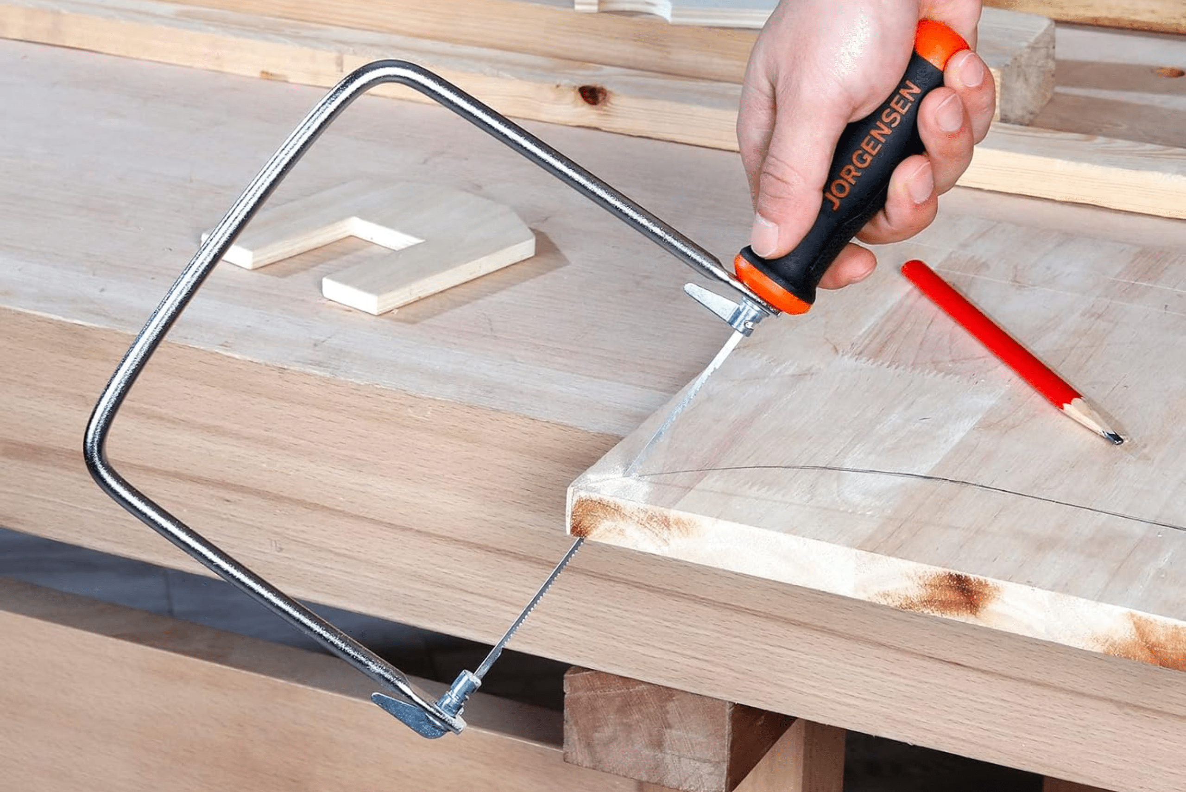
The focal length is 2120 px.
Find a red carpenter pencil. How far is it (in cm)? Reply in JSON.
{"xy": [1008, 350], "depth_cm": 77.0}
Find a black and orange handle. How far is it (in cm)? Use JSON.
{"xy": [854, 178], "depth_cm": 74.7}
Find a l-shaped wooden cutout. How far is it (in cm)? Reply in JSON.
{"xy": [397, 225], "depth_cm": 88.4}
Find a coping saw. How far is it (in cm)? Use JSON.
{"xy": [741, 312], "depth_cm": 72.4}
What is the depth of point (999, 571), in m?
0.655
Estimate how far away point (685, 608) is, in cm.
76.3
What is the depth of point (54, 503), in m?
0.866
